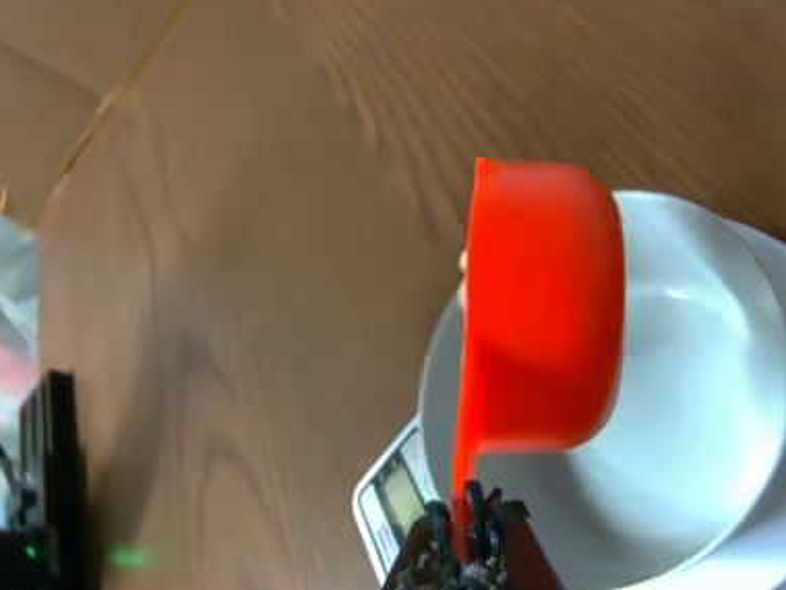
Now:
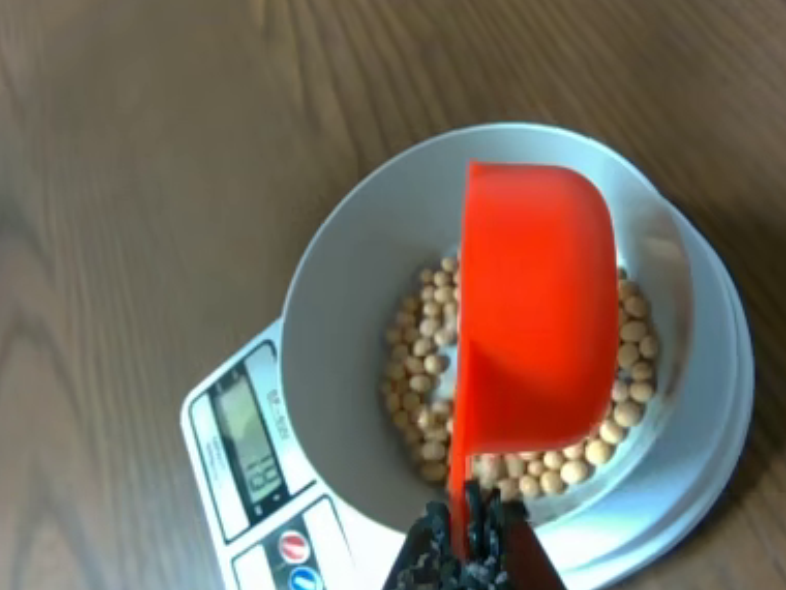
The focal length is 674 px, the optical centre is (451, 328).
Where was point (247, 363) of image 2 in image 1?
[402, 451]
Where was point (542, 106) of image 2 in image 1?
[635, 167]
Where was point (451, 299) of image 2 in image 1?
hidden
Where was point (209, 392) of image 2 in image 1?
[374, 482]
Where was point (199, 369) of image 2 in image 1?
[364, 465]
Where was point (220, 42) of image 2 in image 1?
[345, 172]
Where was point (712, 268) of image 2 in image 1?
out of view
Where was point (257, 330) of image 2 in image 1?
[407, 420]
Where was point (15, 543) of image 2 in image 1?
out of view
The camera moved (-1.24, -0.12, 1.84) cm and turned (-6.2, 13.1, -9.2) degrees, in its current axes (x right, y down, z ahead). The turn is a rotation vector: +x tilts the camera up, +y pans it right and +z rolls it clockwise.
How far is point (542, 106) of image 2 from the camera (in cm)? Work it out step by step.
Same point in image 1: (635, 167)
Lens distortion: small
Without the rotation = (635, 167) rotated by (6.2, -13.1, 9.2) degrees = (509, 115)
Shift in x = 509 − 542 = -33 px
Pixels from centre = 509 − 451 = 58 px
Depth = (focal length × move right − pixels from centre × move ahead) / shift = (674 × (-1.24) − 58 × 1.84) / (-33) = (-835.76 − 106.72) / (-33) = -942.48 / (-33) = 28.6 cm
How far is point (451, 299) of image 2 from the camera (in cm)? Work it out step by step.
Same point in image 1: hidden, so can't triangulate
Estimated depth ≈ 22.3 cm
